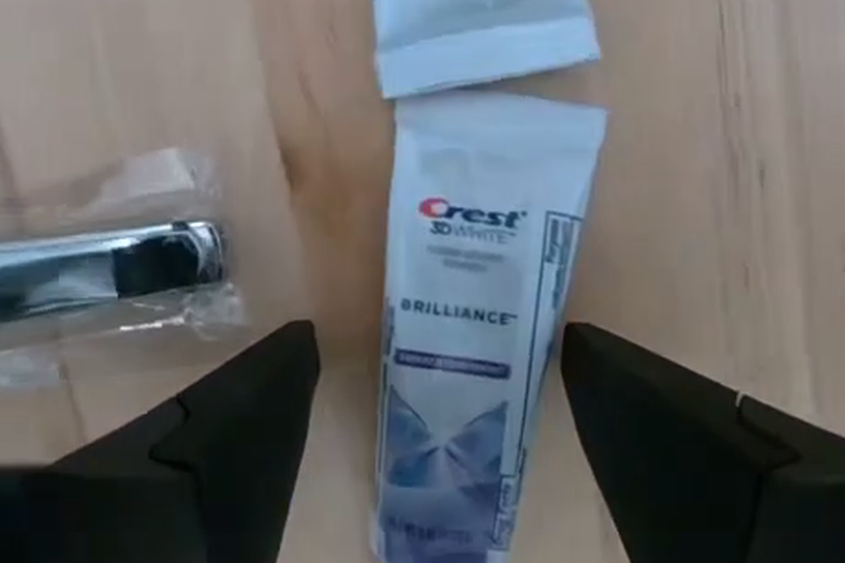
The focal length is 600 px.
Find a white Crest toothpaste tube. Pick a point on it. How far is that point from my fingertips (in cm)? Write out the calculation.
Where the fingertips would meet: at (443, 354), depth ≈ 11.0 cm
White Crest toothpaste tube: at (496, 151), depth ≈ 9.7 cm
Forward = object depth - fingertip depth = 9.7 - 11.0 = -1.3 cm
Right of the fingertips ≈ 0.7 cm
Down from the fingertips ≈ -3.5 cm
Straight-line distance = √(forward² + right² + down²) = √((-1.3)² + 0.7² + (-3.5)²) = 3.8 cm
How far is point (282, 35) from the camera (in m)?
0.098
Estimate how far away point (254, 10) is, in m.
0.098
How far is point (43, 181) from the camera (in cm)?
9.9
